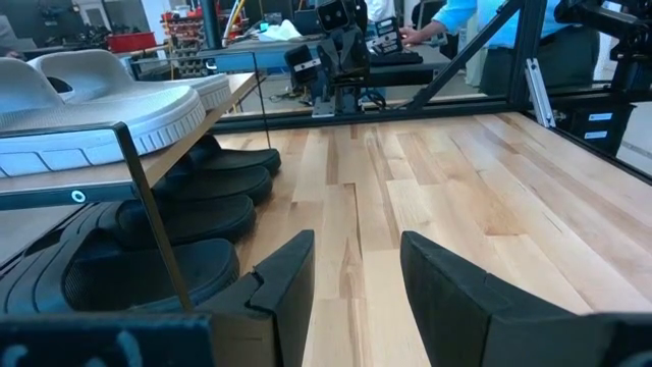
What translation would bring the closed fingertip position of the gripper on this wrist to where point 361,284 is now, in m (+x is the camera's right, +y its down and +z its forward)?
(0.019, 0.072, 0.193)

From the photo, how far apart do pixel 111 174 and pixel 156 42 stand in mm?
4069

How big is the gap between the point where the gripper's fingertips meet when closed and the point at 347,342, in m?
0.17

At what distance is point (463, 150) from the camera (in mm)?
541

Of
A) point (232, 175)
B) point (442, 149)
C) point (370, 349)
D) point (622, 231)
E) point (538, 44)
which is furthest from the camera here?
point (538, 44)

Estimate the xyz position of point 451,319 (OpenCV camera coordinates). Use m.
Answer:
(0.027, 0.029, 0.072)

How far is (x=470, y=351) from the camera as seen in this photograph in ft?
0.21

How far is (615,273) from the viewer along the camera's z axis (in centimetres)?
29.4

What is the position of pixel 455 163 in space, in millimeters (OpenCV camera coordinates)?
(195, -35, 506)

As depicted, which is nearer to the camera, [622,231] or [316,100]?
[622,231]

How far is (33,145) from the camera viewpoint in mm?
197

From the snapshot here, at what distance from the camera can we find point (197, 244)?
31.8 cm

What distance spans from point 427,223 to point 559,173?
8.93 inches

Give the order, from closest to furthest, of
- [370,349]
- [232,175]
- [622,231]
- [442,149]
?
[370,349] → [622,231] → [232,175] → [442,149]

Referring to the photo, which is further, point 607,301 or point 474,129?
point 474,129

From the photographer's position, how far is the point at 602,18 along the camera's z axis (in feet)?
2.25

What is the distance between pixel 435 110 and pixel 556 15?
38.1cm

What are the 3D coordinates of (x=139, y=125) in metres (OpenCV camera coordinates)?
(-0.122, -0.039, 0.211)

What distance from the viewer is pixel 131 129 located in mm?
209

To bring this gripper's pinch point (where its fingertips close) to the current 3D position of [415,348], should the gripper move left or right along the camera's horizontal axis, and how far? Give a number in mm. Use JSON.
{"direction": "right", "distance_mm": 54}

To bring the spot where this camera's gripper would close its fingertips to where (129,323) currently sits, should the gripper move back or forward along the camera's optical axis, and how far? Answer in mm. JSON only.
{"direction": "back", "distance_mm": 75}

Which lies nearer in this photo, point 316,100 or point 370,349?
point 370,349

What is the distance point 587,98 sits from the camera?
0.68 m

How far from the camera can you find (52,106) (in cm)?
27.3

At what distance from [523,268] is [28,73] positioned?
1.490 ft

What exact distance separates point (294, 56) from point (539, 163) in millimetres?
477

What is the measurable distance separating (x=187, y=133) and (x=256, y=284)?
0.20 meters
